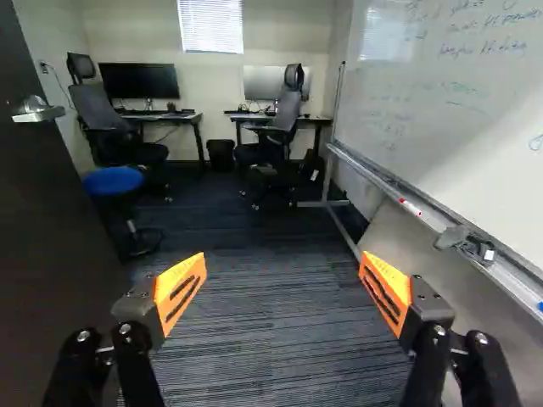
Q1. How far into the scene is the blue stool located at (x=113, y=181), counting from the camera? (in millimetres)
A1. 1170 millimetres

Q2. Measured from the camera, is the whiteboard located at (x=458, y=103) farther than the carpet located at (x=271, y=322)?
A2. no

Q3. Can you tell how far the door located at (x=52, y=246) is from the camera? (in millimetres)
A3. 571 millimetres

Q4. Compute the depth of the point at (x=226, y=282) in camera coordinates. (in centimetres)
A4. 126.2 centimetres

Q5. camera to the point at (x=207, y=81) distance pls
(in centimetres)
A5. 254.8 centimetres

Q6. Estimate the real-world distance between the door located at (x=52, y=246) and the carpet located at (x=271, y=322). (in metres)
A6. 0.926 metres

